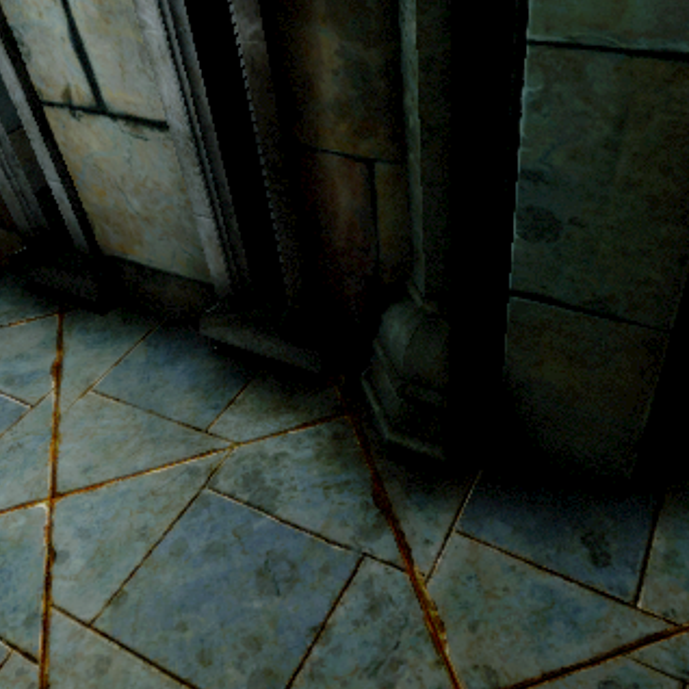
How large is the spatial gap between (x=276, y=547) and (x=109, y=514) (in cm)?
52

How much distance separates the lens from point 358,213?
187cm

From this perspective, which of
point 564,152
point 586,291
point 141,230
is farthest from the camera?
point 141,230

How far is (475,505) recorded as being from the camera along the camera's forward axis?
6.36ft

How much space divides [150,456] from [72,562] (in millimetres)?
386

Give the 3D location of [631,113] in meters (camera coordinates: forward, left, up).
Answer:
(1.24, -0.52, 0.42)

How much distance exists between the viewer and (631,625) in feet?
5.42

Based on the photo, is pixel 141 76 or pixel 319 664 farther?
pixel 141 76

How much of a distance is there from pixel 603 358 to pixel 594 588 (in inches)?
23.0

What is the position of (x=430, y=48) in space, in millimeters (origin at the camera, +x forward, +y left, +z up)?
(1374, -172, 591)

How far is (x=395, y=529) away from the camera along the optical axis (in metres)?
1.91

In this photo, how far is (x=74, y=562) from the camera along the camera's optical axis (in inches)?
76.5

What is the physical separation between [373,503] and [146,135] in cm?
128

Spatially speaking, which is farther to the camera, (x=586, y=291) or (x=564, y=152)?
(x=586, y=291)

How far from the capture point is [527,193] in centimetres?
144

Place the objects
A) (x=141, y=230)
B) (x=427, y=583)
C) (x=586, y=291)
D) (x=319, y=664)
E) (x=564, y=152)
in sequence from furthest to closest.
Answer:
(x=141, y=230)
(x=427, y=583)
(x=319, y=664)
(x=586, y=291)
(x=564, y=152)

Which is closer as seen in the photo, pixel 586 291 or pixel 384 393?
pixel 586 291

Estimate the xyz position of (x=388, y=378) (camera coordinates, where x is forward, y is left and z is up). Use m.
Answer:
(1.99, -0.13, -0.10)

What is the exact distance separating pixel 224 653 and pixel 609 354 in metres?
1.17

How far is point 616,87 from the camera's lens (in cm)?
122

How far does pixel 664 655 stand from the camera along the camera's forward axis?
1594 mm

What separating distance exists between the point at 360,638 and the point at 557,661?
465 mm

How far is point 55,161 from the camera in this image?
2.34m
